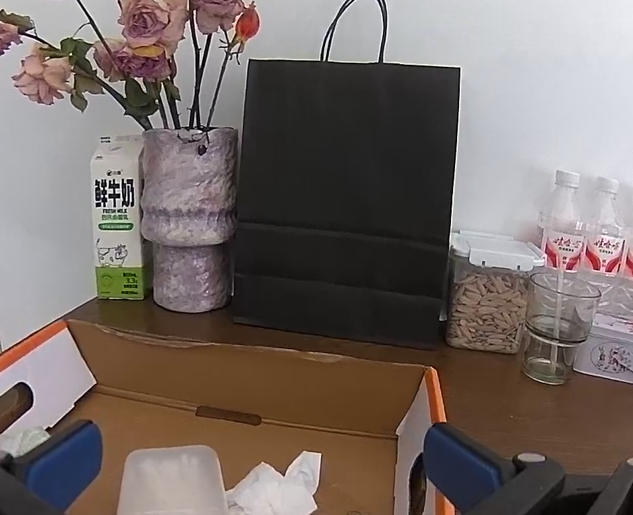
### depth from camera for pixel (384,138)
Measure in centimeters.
about 55.8 centimeters

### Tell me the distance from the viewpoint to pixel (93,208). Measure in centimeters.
about 65.4 centimeters

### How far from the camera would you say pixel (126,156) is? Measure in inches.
about 25.4 inches

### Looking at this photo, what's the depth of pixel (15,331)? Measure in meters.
about 0.875 meters

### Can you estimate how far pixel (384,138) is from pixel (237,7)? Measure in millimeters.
about 219 millimeters

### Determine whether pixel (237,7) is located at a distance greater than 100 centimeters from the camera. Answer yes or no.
no

